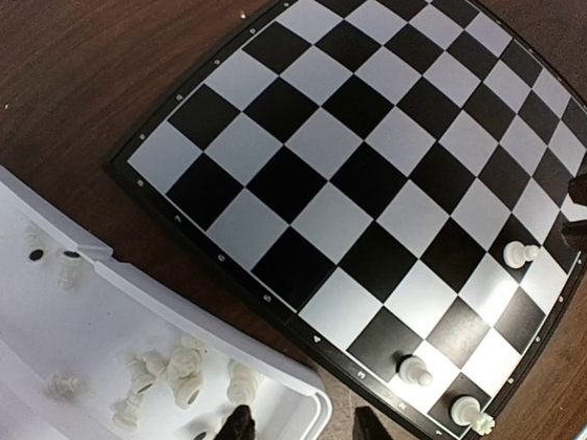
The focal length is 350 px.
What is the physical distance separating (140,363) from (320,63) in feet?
0.670

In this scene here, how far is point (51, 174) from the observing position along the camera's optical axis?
20.2 cm

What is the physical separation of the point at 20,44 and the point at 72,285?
222mm

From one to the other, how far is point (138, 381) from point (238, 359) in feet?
0.230

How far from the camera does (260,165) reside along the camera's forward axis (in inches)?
7.42

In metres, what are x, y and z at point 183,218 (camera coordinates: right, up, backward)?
(-0.058, 0.001, -0.183)

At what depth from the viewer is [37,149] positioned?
205 mm

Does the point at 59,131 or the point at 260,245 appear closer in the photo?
the point at 260,245

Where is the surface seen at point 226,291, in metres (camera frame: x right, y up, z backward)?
(-0.037, -0.040, -0.193)

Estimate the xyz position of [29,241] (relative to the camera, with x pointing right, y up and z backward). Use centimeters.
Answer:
(-17.0, -1.1, -18.4)

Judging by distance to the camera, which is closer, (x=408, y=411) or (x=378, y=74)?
(x=408, y=411)

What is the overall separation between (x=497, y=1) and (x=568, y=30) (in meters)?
0.087

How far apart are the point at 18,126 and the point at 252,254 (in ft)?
0.690

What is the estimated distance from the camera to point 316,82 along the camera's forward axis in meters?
0.197

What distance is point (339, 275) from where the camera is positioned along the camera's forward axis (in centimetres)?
18.0

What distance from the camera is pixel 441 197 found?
188 mm

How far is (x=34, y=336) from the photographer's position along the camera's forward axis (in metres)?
0.181

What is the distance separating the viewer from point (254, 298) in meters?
0.176

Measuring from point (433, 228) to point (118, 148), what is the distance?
185 millimetres

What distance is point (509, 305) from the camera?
0.586 ft

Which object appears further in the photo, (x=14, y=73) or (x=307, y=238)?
(x=14, y=73)
